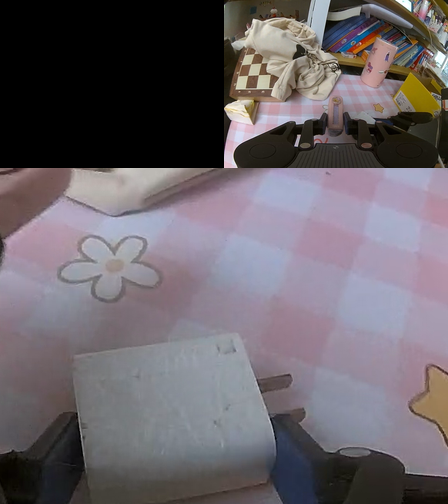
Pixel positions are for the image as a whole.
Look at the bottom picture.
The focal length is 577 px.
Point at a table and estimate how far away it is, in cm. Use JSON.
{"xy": [346, 270], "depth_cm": 23.3}
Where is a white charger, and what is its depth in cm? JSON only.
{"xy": [173, 420], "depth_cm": 13.4}
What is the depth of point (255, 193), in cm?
26.6
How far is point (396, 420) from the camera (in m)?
0.184
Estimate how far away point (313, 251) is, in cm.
24.0
